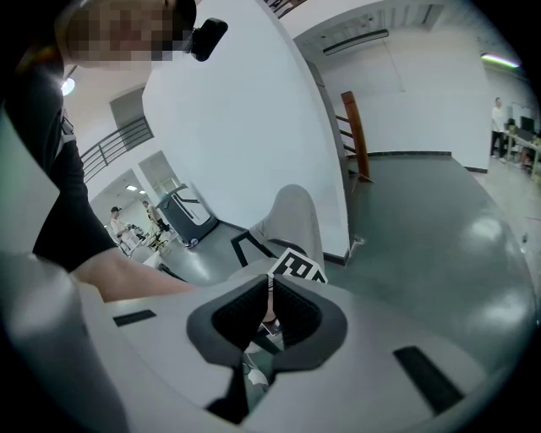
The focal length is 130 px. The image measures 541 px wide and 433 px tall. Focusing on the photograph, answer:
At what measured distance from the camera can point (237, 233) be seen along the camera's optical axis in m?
1.876

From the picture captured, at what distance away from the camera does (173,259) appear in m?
2.085

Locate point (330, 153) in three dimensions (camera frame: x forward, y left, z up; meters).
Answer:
(0.512, -0.262, 0.272)

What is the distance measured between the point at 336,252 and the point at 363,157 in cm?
148.2

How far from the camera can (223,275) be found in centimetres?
132.7

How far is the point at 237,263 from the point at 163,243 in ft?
9.570

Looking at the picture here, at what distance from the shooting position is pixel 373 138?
2.035 m

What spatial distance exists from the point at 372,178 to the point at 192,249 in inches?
126.53

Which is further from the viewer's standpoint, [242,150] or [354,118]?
[354,118]

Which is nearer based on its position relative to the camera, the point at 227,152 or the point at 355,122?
the point at 227,152

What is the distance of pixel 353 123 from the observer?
130.4 cm

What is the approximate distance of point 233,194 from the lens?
131.2 centimetres

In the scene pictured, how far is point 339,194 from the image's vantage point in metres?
0.614

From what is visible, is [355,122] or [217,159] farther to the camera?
[355,122]

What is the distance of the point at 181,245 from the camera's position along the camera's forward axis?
2.403 meters

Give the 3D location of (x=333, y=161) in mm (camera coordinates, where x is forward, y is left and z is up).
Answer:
(536, -283, 246)

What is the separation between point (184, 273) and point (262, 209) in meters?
1.620
